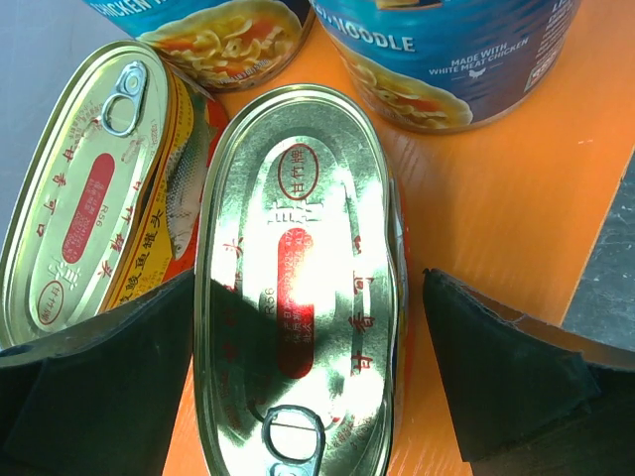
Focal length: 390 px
Question: By how much, and which way, is the oval tin at (x=296, y=297) off to the side of the gripper?
Answer: 0.5 centimetres left

